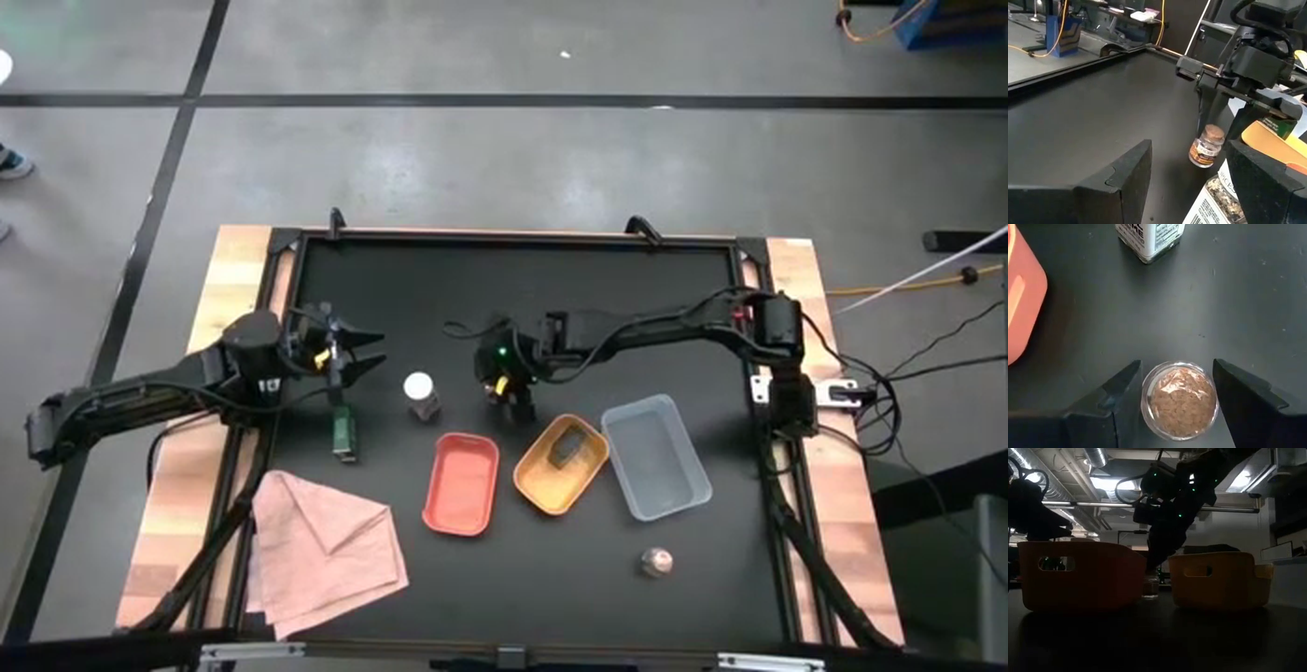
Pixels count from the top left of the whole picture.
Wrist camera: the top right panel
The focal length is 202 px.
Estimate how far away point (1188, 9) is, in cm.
240.3
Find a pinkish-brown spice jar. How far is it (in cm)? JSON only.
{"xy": [1206, 146], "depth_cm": 29.2}
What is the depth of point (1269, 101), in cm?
26.7
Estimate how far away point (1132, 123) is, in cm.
36.2
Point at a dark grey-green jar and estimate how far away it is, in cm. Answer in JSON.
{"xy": [1220, 198], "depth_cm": 16.7}
